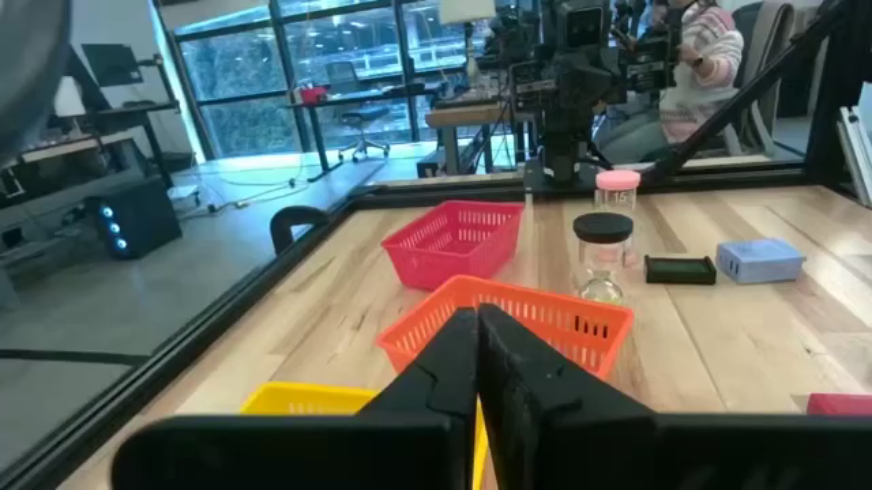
<question>Taking the gripper as zero, is the red block at (827, 403)'s sideways error toward the camera's right or left?
A. left
B. right</question>
<answer>B</answer>
<question>Looking at this photo, which side of the light-blue charger block at (758, 260) holds the black round cap at (597, 226), left or right?
A. left
B. right</question>
<answer>A</answer>
<question>Counting everything to the gripper's right as seen by the camera, is the light-blue charger block at (758, 260) one of the things counted?
A. no
B. yes</question>
<answer>B</answer>
<question>If a marble started at the red block at (827, 403) and rolled straight toward the left edge of the photo, would it cross the photo's centre line?
A. no
B. yes</question>
<answer>B</answer>
<question>If you guide a person facing the camera toward the black round cap at (597, 226) by clock directions, with 12 straight ahead, is it closer to 3 o'clock or 9 o'clock?
A. 3 o'clock
B. 9 o'clock</question>
<answer>B</answer>
